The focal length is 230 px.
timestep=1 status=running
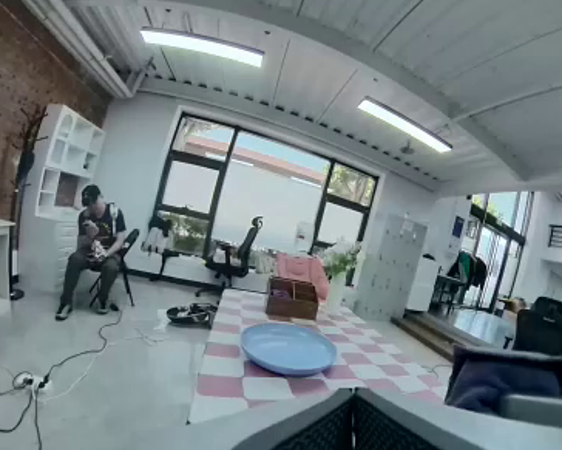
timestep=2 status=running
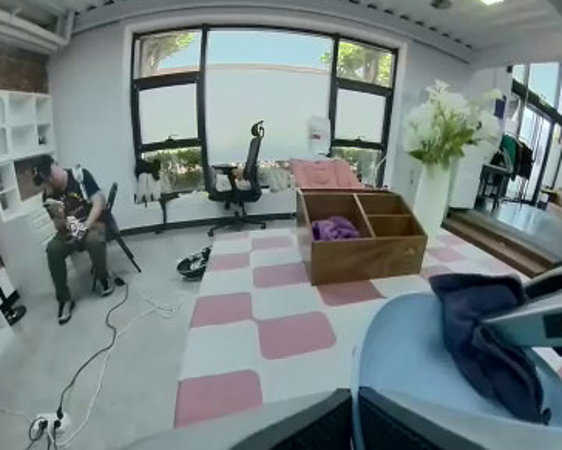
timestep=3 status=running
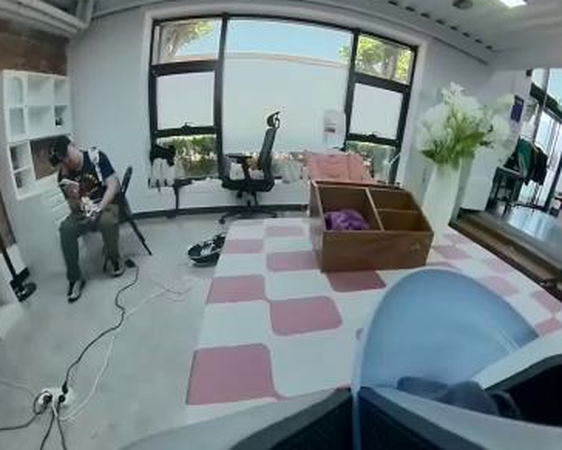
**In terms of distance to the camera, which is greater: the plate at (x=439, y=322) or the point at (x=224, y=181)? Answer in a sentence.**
Of the plate at (x=439, y=322) and the point at (x=224, y=181), the more distant from the viewpoint is the point at (x=224, y=181).

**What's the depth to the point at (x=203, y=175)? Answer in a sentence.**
In this image, the depth of the point at (x=203, y=175) is roughly 3.32 m.

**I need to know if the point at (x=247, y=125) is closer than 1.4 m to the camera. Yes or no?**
No

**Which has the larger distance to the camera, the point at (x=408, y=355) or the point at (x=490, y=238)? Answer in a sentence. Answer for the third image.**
In terms of distance to the camera, between the point at (x=408, y=355) and the point at (x=490, y=238) the larger belongs to the point at (x=490, y=238).

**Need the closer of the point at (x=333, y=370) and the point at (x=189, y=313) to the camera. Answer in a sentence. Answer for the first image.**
The point at (x=333, y=370) and the point at (x=189, y=313) differ in depth, and the closer of them is the point at (x=333, y=370).

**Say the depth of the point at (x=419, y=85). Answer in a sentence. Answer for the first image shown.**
The estimated depth of the point at (x=419, y=85) from the camera is 1.92 m.

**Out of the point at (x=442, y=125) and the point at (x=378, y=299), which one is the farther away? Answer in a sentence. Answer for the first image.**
Of the two, the point at (x=442, y=125) and the point at (x=378, y=299), the farther is the point at (x=378, y=299).

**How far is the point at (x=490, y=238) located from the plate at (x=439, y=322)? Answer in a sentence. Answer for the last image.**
Taking depth into account, the point at (x=490, y=238) and the plate at (x=439, y=322) are 3.24 m apart.

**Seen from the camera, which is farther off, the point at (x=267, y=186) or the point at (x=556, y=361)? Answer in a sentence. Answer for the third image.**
For the point at (x=267, y=186) versus the point at (x=556, y=361), the deeper object is the point at (x=267, y=186).

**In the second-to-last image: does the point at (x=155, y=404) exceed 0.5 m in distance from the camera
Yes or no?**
Yes

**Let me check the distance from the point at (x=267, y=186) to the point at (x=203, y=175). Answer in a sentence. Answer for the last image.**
The point at (x=267, y=186) and the point at (x=203, y=175) are 1.11 m apart.

